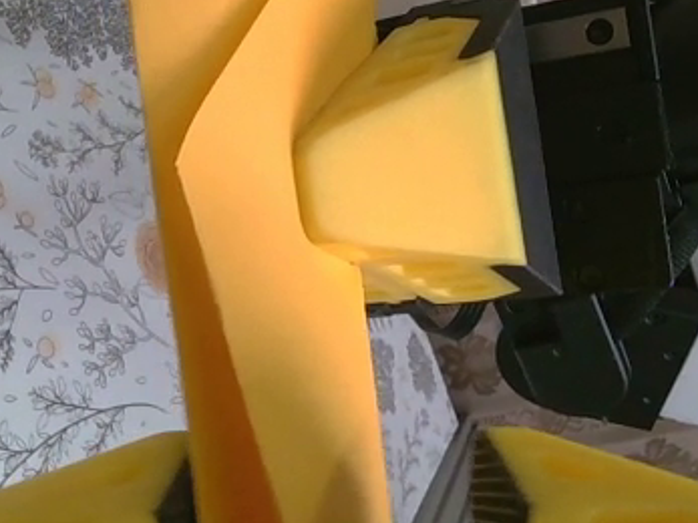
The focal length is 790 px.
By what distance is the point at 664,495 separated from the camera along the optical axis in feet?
0.244

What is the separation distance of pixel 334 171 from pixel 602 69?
9.1 cm

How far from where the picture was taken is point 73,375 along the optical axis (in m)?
0.335

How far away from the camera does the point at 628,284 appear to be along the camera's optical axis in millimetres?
173

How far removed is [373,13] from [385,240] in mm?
53

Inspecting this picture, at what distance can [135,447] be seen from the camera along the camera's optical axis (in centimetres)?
8.6

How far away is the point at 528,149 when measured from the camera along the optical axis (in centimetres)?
13.8

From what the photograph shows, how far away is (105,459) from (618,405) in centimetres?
24.0

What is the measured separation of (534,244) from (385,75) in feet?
0.126

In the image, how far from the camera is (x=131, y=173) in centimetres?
40.5

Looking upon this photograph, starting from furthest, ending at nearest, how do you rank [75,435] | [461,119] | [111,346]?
[111,346], [75,435], [461,119]

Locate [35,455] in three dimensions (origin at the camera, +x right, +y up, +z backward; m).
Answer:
(-0.121, -0.075, -0.308)

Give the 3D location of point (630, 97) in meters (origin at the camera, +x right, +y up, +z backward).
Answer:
(0.062, 0.036, -0.170)

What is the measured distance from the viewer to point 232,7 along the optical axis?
4.04 inches

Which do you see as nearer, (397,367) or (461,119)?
(461,119)

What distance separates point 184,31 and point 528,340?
7.75 inches

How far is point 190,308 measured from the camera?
0.087m

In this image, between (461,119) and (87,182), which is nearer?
(461,119)

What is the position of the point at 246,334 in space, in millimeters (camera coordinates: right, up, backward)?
(-12, -8, -91)

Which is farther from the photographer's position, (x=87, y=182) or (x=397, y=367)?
(x=397, y=367)

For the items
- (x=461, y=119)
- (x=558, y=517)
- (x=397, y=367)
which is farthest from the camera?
(x=397, y=367)

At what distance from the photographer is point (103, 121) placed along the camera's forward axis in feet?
1.296
